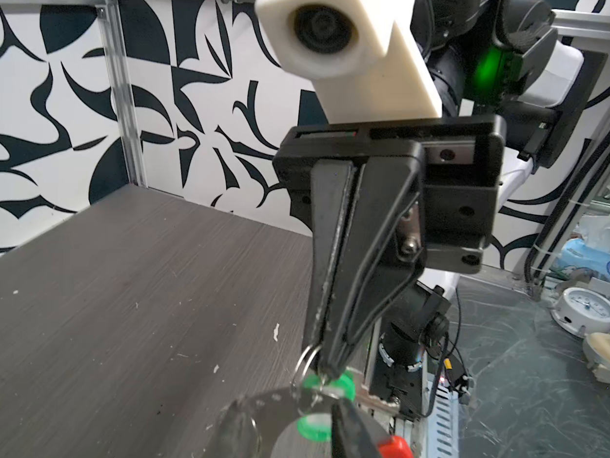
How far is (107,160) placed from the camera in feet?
2.765

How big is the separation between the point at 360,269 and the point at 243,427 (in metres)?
0.064

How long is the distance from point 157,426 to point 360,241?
1.365 feet

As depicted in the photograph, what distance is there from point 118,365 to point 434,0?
0.535 meters

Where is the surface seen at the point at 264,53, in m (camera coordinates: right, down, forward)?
(-0.087, -0.346, 0.691)

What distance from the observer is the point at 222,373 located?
0.473 m

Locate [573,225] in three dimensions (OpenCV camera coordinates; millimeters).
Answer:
(507, -6, 646)

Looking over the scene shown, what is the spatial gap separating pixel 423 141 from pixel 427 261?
5.8cm

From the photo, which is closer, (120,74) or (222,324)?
(222,324)

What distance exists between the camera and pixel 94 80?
762 mm

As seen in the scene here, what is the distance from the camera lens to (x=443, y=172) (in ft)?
0.488

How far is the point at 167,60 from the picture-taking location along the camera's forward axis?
2.505ft

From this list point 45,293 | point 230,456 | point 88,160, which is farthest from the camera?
point 88,160

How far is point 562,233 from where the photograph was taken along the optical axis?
2.163ft

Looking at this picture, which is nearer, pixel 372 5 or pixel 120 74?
pixel 372 5

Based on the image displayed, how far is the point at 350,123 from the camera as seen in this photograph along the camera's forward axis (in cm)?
15.9

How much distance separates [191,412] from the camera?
42.2 cm
